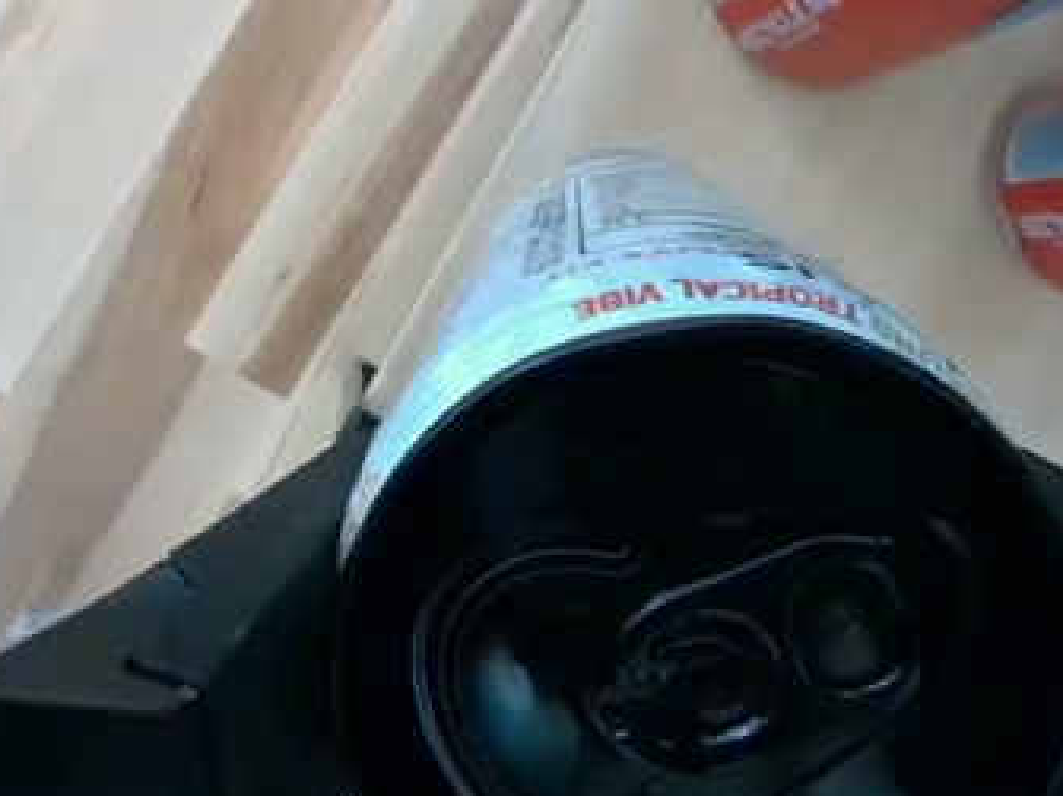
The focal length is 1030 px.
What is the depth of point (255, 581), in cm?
7.2
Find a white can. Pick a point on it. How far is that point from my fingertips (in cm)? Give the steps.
Where the fingertips would meet: pixel (666, 480), depth ≈ 11.0 cm
White can: pixel (709, 578), depth ≈ 7.9 cm
Forward = object depth - fingertip depth = 7.9 - 11.0 = -3.1 cm
Right of the fingertips ≈ 0.0 cm
Down from the fingertips ≈ 0.2 cm
Straight-line distance = sqrt(forward^2 + right^2 + down^2) = sqrt((-3.1)^2 + 0.0^2 + 0.2^2) = 3.1 cm
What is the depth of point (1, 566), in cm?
37.6
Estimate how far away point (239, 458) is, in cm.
39.1
